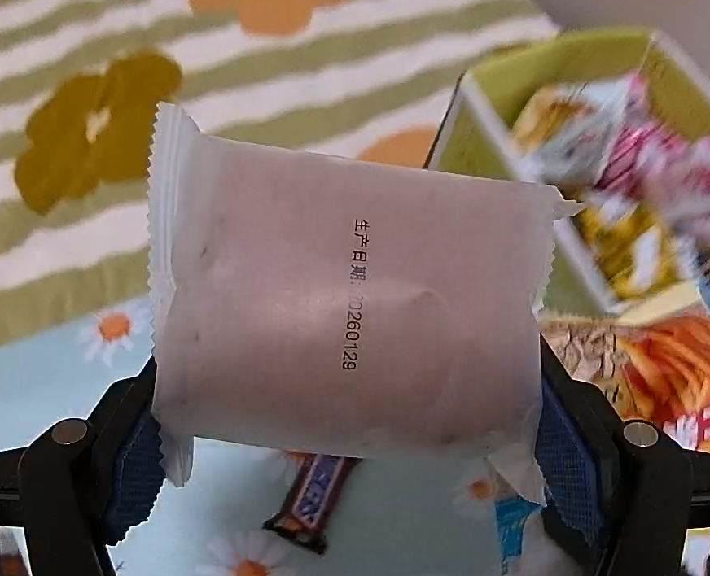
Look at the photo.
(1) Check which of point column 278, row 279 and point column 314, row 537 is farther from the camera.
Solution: point column 314, row 537
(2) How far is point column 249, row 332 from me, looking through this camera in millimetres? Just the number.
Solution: 102
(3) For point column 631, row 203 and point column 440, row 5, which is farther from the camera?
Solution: point column 440, row 5
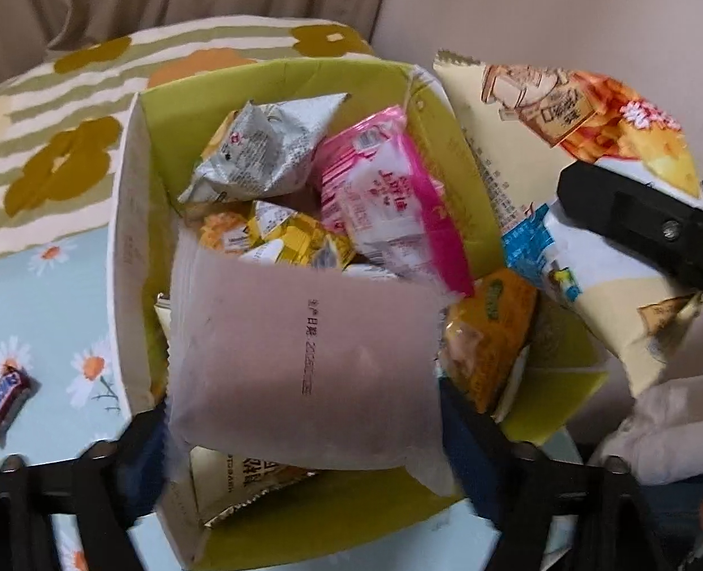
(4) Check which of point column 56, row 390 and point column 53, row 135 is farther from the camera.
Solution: point column 53, row 135
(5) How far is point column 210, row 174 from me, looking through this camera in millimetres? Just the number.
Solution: 226
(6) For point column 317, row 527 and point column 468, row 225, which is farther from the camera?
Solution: point column 468, row 225
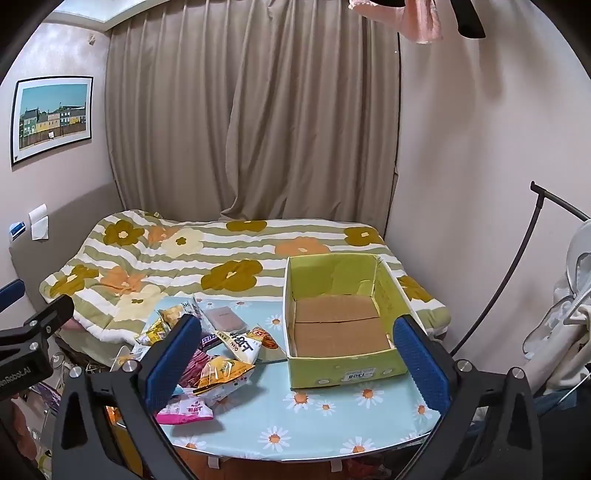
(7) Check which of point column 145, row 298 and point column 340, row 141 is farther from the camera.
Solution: point column 340, row 141
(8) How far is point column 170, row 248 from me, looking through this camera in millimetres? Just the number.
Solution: 1114
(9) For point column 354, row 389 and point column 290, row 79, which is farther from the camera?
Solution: point column 290, row 79
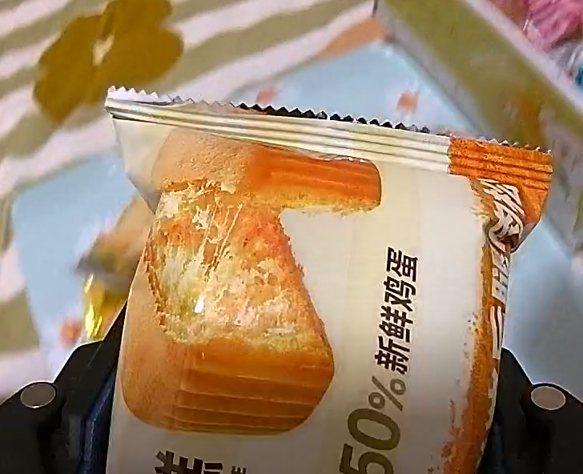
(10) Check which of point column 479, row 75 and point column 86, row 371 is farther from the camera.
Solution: point column 479, row 75
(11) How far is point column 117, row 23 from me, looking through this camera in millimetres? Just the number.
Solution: 757
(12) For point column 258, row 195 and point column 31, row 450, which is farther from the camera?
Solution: point column 258, row 195
